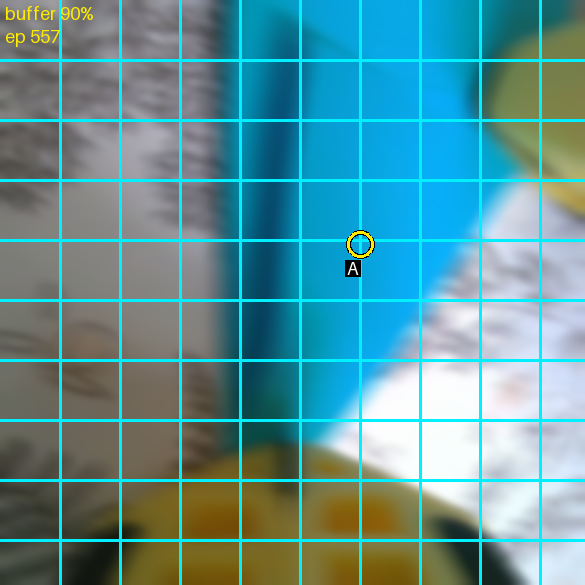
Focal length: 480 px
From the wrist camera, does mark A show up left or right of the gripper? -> right
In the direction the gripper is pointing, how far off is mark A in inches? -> 0.7
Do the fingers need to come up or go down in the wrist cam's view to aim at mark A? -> up
